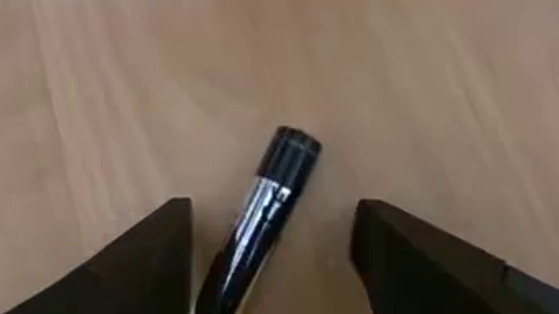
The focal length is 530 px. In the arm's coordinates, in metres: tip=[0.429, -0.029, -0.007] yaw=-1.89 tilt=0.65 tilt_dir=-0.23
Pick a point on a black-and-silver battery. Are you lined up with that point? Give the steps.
Black-and-silver battery: at (252, 230)
Going straight down, the gripper lands at: (288, 220)
Gap right in the image ≈ -0.007 m
Gap up in the image ≈ -0.003 m
Image right, in the arm's axes = (cos(yaw), sin(yaw)) = (cos(-1.89), sin(-1.89)) = (-0.314, -0.949)
Image up, in the arm's axes = (-sin(yaw), cos(yaw)) = (0.949, -0.314)
Move = gap right × image right + gap up × image up = -0.007 × (-0.314, -0.949) + (-0.003) × (0.949, -0.314) = (-0.001, 0.008) m
Goal = tip + move = (0.429, -0.029) + (-0.001, 0.008) = (0.428, -0.021) m
Distance to move = √((-0.001)² + 0.008²) = 0.008 m
Lined up (within 0.02 m)? 0.008 < 0.02, so yes
